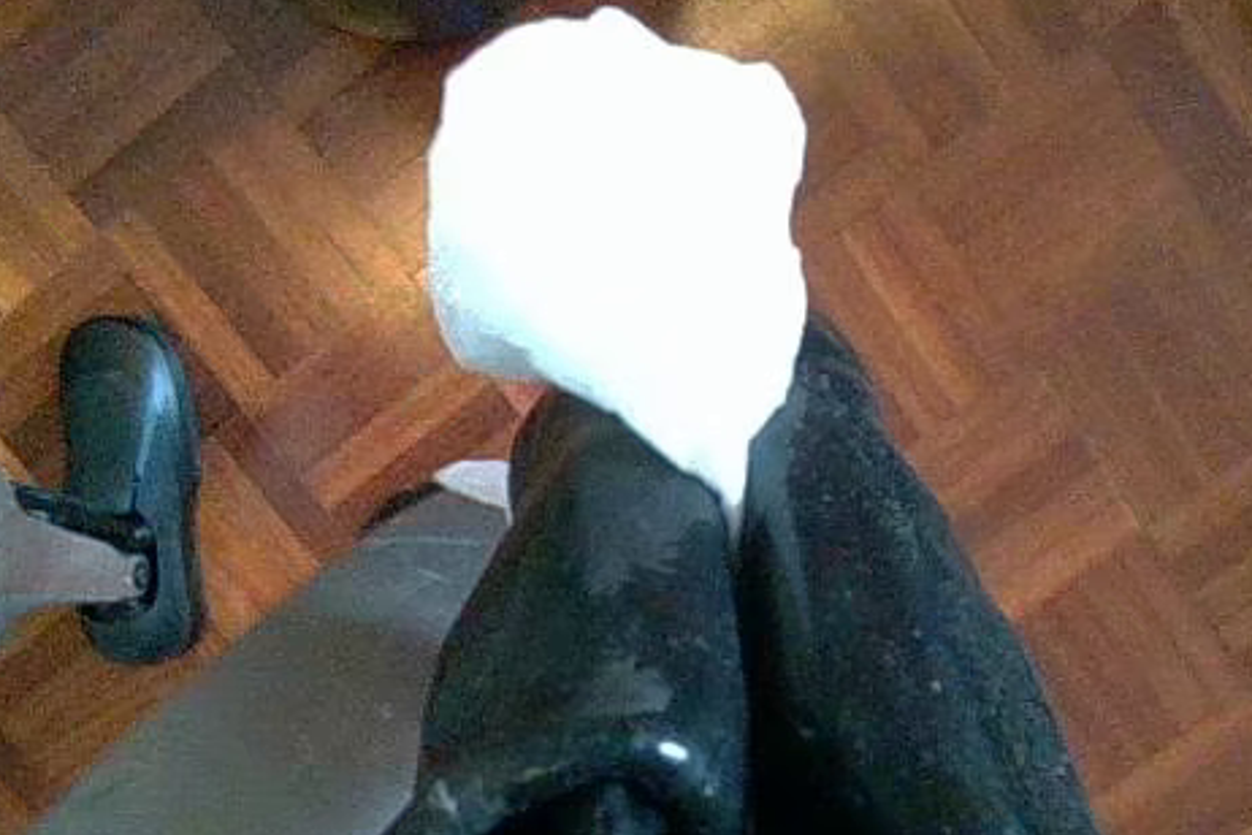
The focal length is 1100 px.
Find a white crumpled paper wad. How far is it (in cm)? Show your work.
Location: (616, 220)
Opposite edges: (425, 175), (807, 314)
Apparent size = √((807 − 425)² + (314 − 175)²) = 407 px
Real size ≈ 2.6 cm
Depth = focal length × real size / apparent size = 1100 × 2.6 / 407 = 7.0 cm
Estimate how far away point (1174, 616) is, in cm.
70.3
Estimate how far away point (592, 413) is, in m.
0.067
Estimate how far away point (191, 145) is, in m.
0.627
